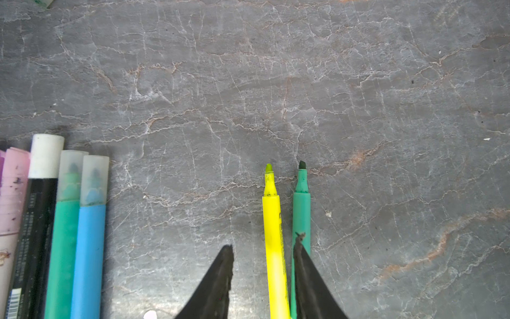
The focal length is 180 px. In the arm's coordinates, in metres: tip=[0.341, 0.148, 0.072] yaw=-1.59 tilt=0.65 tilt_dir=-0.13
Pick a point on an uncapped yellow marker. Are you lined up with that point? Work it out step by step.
Uncapped yellow marker: at (271, 221)
Where the gripper would land if it went straight down: (253, 229)
Offset right in the image ~ 0.014 m
Offset up in the image ~ 0.009 m
Image right, in the arm's axes = (cos(yaw), sin(yaw)) = (cos(-1.59), sin(-1.59)) = (-0.019, -1.000)
Image up, in the arm's axes = (-sin(yaw), cos(yaw)) = (1.000, -0.019)
Move = offset right * image right + offset up * image up = 0.014 * (-0.019, -1.000) + 0.009 * (1.000, -0.019) = (0.009, -0.014) m
Target = tip + move = (0.341, 0.148) + (0.009, -0.014) = (0.350, 0.134) m
Length of the move = sqrt(0.009**2 + (-0.014)**2) = 0.017 m
Lined up (within 0.02 m)? 0.017 < 0.02, so yes
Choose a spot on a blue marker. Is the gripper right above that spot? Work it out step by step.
Blue marker: at (88, 248)
Where the gripper would land if it went straight down: (253, 229)
Offset right in the image ~ -0.121 m
Offset up in the image ~ -0.006 m
Image right, in the arm's axes = (cos(yaw), sin(yaw)) = (cos(-1.59), sin(-1.59)) = (-0.019, -1.000)
Image up, in the arm's axes = (-sin(yaw), cos(yaw)) = (1.000, -0.019)
Move = offset right * image right + offset up * image up = -0.121 * (-0.019, -1.000) + (-0.006) * (1.000, -0.019) = (-0.004, 0.121) m
Target = tip + move = (0.341, 0.148) + (-0.004, 0.121) = (0.337, 0.269) m
Length of the move = sqrt((-0.004)**2 + 0.121**2) = 0.121 m
Lined up (within 0.02 m)? 0.121 >= 0.02, so no
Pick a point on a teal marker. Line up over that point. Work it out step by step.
Teal marker: at (64, 242)
Where the gripper would land if it went straight down: (253, 229)
Offset right in the image ~ -0.137 m
Offset up in the image ~ -0.003 m
Image right, in the arm's axes = (cos(yaw), sin(yaw)) = (cos(-1.59), sin(-1.59)) = (-0.019, -1.000)
Image up, in the arm's axes = (-sin(yaw), cos(yaw)) = (1.000, -0.019)
Move = offset right * image right + offset up * image up = -0.137 * (-0.019, -1.000) + (-0.003) * (1.000, -0.019) = (0.000, 0.137) m
Target = tip + move = (0.341, 0.148) + (0.000, 0.137) = (0.341, 0.285) m
Length of the move = sqrt(0.000**2 + 0.137**2) = 0.137 m
Lined up before the move (within 0.02 m)? 0.137 >= 0.02, so no
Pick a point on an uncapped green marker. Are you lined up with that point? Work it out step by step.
Uncapped green marker: at (301, 210)
Where the gripper would land if it went straight down: (253, 229)
Offset right in the image ~ 0.040 m
Offset up in the image ~ 0.016 m
Image right, in the arm's axes = (cos(yaw), sin(yaw)) = (cos(-1.59), sin(-1.59)) = (-0.019, -1.000)
Image up, in the arm's axes = (-sin(yaw), cos(yaw)) = (1.000, -0.019)
Move = offset right * image right + offset up * image up = 0.040 * (-0.019, -1.000) + 0.016 * (1.000, -0.019) = (0.015, -0.040) m
Target = tip + move = (0.341, 0.148) + (0.015, -0.040) = (0.356, 0.108) m
Length of the move = sqrt(0.015**2 + (-0.040)**2) = 0.043 m
Lined up (within 0.02 m)? 0.043 >= 0.02, so no
